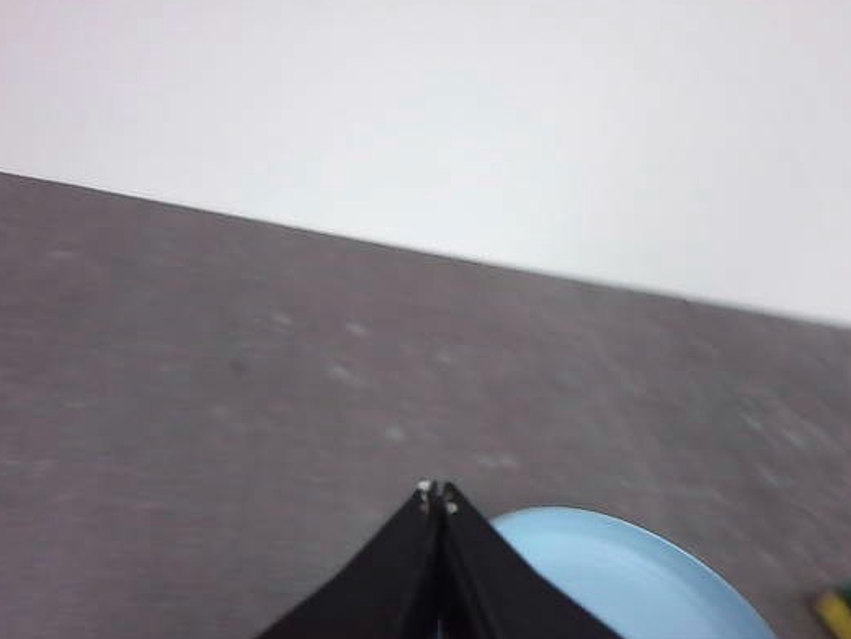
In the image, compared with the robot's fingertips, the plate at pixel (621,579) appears lower.
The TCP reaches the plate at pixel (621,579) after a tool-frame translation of 12 cm to the right, 22 cm down and 28 cm forward.
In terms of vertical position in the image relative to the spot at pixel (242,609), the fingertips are further up.
